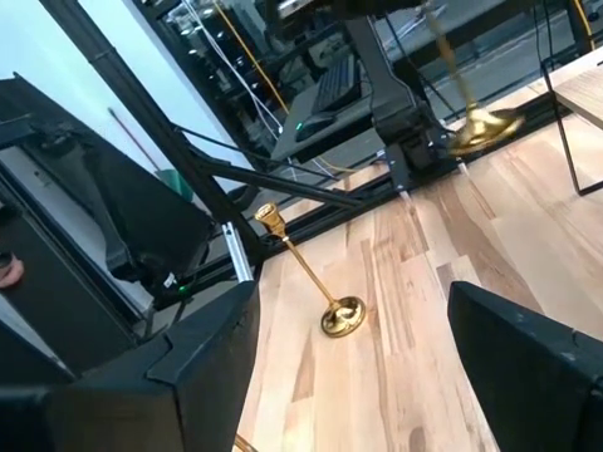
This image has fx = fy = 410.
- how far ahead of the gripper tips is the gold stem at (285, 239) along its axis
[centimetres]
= 35.2
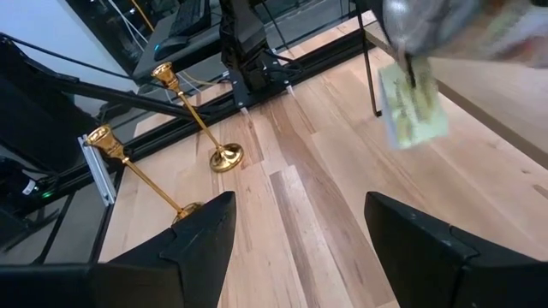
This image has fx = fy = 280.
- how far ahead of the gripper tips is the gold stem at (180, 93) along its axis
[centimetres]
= 31.6
